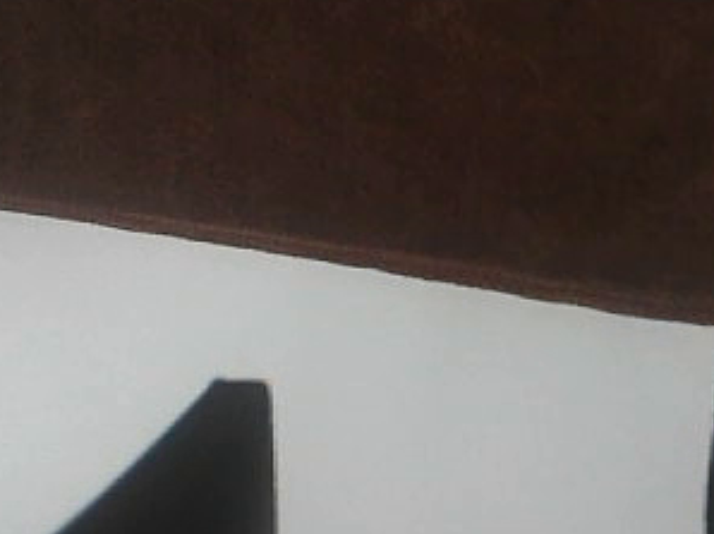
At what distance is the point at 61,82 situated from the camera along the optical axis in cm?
31.2

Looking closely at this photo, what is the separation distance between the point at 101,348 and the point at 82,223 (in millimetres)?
32

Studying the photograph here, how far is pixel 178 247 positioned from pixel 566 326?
0.106 metres

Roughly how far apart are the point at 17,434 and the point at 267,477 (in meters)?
0.239

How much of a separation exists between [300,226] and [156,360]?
5.9 centimetres

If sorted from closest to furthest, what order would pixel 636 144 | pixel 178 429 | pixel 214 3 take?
pixel 178 429 < pixel 636 144 < pixel 214 3

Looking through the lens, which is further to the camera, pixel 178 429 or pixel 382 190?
pixel 382 190

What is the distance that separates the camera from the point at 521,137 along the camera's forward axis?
23.9cm

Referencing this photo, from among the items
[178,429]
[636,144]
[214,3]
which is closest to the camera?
[178,429]

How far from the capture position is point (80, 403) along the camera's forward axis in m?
0.327

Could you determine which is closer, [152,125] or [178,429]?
[178,429]

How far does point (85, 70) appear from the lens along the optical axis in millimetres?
306

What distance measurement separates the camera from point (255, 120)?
0.909 ft

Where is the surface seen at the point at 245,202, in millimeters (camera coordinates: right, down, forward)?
(-26, -15, 283)

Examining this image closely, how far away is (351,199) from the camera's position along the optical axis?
26.6 cm

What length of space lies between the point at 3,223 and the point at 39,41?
0.173 feet

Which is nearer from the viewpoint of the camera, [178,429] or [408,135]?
[178,429]

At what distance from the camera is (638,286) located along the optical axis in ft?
0.754

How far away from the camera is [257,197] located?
0.922 ft

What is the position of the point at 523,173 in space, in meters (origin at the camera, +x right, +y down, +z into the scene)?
(0.034, -0.019, 0.240)

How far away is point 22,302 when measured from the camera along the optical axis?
33.6 centimetres

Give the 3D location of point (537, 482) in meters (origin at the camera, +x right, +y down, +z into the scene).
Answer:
(0.037, 0.044, 0.249)

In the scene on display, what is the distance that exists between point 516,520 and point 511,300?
46 mm
